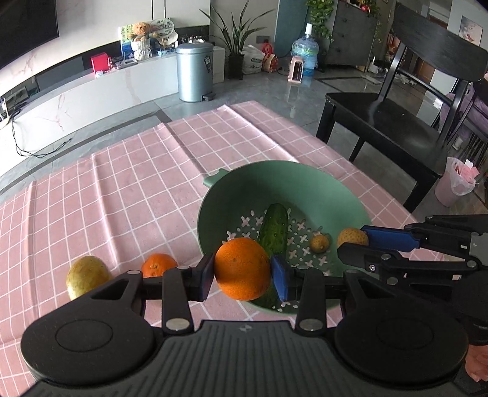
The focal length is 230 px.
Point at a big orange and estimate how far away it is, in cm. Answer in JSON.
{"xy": [242, 269], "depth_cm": 13.3}
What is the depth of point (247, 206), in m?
0.319
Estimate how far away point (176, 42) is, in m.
1.348
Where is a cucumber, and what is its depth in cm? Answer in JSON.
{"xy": [274, 232], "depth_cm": 27.2}
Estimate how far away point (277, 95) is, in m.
1.639
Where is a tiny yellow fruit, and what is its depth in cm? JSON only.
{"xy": [319, 243], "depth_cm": 28.7}
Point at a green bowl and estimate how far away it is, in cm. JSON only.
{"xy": [274, 177], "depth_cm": 30.6}
